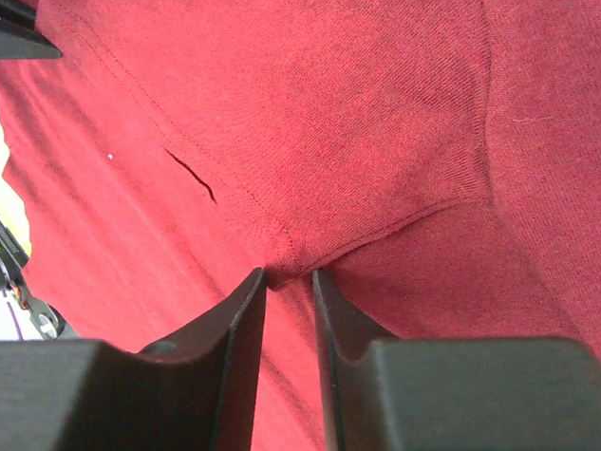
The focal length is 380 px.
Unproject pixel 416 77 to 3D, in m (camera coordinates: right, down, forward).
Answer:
(0.029, -0.038, 0.095)

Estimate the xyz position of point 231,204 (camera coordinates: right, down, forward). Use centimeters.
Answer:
(-2.8, -0.8, 15.1)

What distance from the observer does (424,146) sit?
3.94 inches

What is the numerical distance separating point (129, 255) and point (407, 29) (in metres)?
0.201

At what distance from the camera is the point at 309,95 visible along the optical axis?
0.114m

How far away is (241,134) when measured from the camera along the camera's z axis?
0.443 feet

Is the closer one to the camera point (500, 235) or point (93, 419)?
point (93, 419)

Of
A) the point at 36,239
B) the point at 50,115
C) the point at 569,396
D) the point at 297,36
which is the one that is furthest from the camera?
the point at 36,239

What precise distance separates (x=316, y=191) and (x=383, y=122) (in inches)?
1.26

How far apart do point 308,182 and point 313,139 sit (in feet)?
0.049

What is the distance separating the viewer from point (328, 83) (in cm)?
10.9

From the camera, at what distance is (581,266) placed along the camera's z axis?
0.295ft

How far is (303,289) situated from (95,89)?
0.456ft

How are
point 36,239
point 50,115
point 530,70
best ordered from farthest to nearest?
1. point 36,239
2. point 50,115
3. point 530,70

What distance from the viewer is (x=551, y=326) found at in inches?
4.04

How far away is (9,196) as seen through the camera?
0.324m

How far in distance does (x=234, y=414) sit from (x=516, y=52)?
102 mm

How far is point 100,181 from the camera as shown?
21.4 cm

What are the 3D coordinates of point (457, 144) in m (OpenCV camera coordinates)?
(0.040, -0.021, 0.096)

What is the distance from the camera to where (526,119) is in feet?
0.277

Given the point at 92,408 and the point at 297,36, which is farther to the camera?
the point at 297,36

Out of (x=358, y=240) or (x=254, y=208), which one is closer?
(x=358, y=240)

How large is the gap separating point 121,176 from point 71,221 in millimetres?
95
